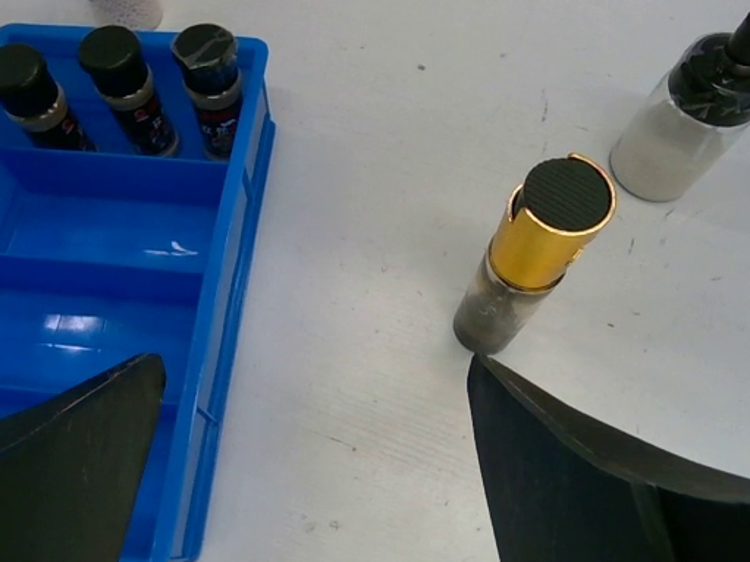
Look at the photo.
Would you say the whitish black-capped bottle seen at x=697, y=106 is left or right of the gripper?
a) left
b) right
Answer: b
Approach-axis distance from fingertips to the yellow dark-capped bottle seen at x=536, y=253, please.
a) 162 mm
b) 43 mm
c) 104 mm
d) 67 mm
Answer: c
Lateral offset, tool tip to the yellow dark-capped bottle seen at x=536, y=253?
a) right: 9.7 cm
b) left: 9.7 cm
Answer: a
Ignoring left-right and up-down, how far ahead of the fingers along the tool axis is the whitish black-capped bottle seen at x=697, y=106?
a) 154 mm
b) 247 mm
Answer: b
